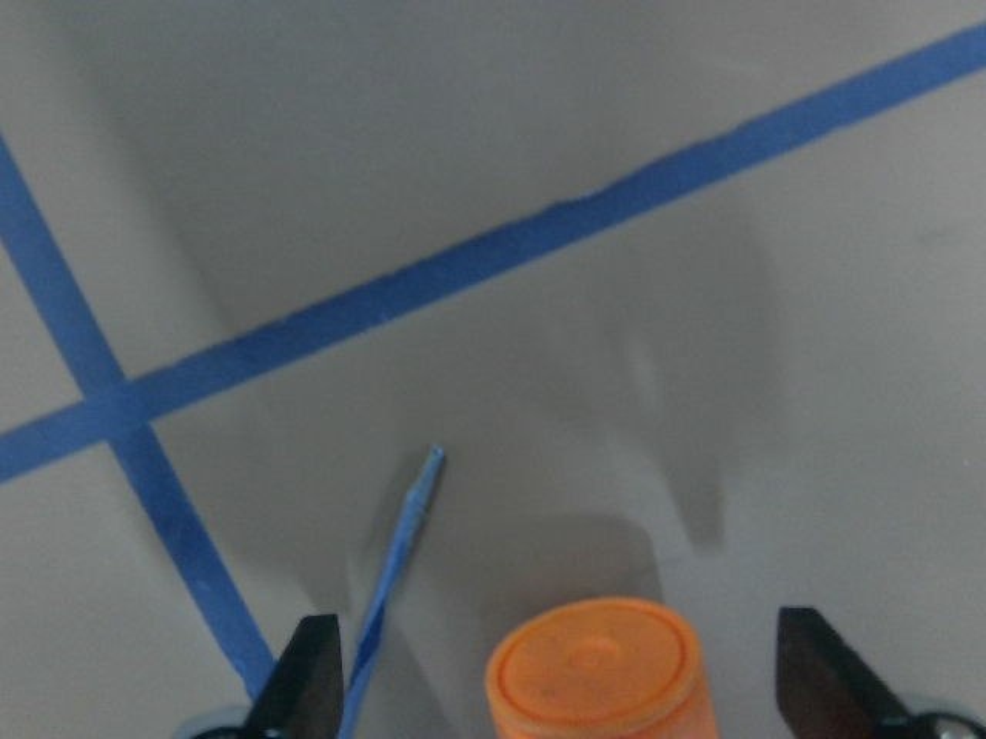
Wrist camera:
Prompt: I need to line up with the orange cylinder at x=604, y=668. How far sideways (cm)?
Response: Right: 1.0 cm.

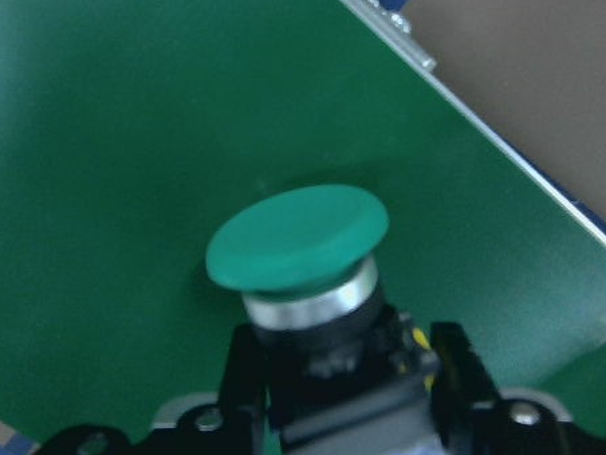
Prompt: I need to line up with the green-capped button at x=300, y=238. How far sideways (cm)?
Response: Left: 1.1 cm.

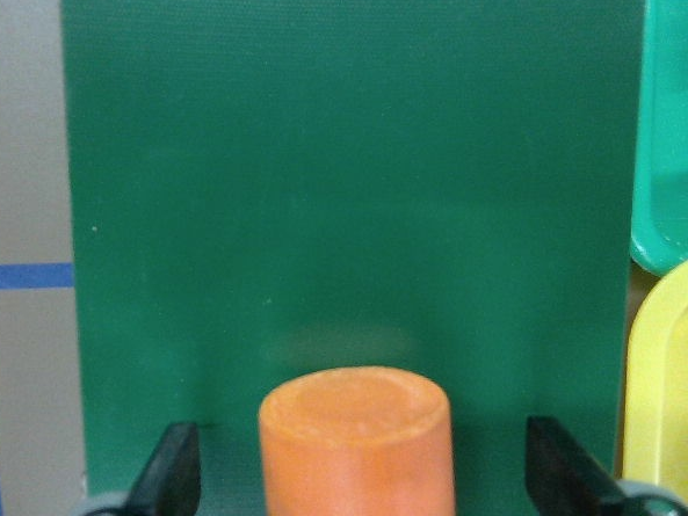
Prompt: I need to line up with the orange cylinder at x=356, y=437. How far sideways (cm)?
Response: Left: 0.3 cm.

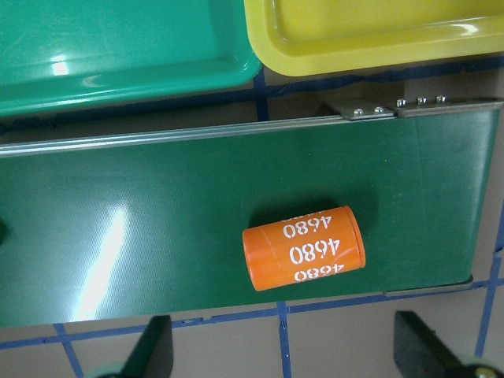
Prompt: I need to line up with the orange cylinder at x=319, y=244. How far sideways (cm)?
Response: Right: 3.3 cm.

